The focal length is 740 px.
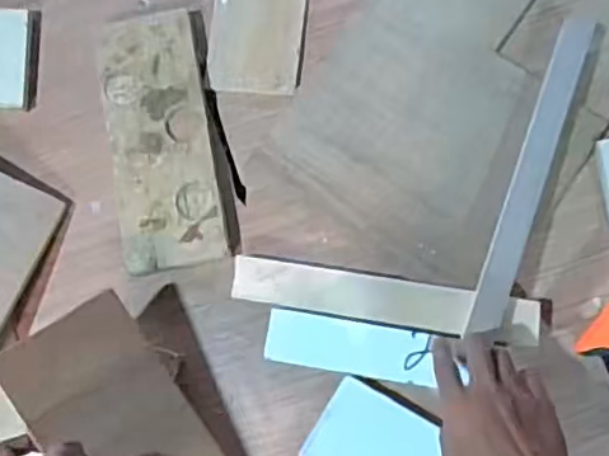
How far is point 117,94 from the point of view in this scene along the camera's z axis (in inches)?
27.24

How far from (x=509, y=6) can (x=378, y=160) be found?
0.601 feet

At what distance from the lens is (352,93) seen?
685 millimetres

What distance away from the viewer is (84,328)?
581mm

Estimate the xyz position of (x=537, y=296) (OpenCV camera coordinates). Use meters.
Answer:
(0.200, 0.061, 0.639)

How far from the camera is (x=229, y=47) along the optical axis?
70.6cm

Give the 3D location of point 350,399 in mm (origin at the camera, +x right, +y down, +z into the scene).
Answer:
(39, 147, 619)

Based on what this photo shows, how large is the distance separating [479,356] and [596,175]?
213 millimetres

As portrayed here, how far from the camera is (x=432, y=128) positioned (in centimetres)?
67.0

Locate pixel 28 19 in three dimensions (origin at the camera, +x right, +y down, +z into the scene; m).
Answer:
(-0.265, -0.197, 0.727)

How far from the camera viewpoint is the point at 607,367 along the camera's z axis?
0.598m

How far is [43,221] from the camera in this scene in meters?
0.673

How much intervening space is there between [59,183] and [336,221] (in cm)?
26.3

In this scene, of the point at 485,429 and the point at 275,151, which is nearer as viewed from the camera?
the point at 485,429

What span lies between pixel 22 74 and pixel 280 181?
27.0cm

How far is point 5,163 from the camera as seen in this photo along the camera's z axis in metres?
0.696

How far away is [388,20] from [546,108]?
0.162 metres

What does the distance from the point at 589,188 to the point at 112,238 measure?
0.427 meters

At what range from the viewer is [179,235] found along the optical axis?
0.659m

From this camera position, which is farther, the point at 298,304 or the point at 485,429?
the point at 298,304
